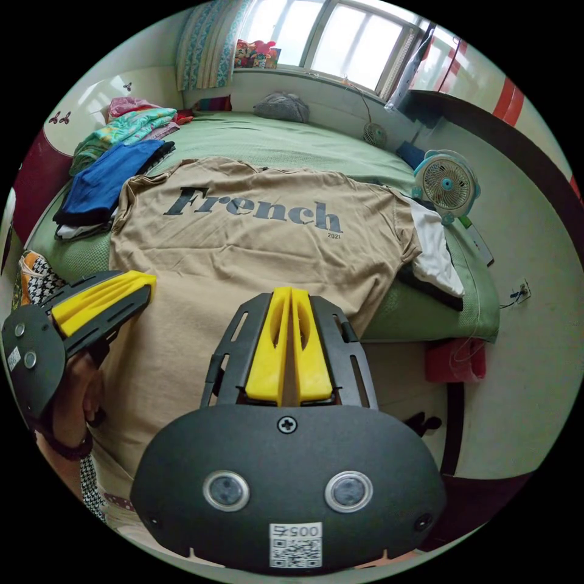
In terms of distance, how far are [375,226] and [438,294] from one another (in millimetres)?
213

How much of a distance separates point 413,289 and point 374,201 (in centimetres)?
24.0

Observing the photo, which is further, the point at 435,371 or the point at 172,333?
the point at 435,371

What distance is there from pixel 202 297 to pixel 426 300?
42.4 cm

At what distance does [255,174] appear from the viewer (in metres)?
0.340

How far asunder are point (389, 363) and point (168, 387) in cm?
87.0

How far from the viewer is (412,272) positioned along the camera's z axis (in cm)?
27.6

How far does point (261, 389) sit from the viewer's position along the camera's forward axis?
6.0 centimetres

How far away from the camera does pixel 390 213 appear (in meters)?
0.343

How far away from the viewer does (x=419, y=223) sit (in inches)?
14.25

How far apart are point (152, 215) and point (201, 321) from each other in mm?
273

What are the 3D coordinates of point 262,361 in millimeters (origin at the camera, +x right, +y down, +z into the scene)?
(-14, 29, 71)

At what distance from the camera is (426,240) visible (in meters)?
0.346

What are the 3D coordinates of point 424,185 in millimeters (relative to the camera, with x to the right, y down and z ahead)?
(542, -454, 490)

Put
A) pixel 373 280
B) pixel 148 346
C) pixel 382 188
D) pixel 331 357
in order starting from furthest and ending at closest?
pixel 382 188 > pixel 373 280 > pixel 148 346 > pixel 331 357

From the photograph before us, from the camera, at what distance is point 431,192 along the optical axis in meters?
0.489

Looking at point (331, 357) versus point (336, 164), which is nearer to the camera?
point (331, 357)

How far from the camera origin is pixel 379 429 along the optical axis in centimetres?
4.1

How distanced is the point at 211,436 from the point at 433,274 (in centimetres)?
39.9

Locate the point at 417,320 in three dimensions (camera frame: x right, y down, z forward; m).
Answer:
(0.263, 0.055, 0.304)

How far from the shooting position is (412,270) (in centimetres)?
27.5

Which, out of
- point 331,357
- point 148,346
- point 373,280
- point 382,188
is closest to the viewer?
point 331,357

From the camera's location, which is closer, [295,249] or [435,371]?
[295,249]
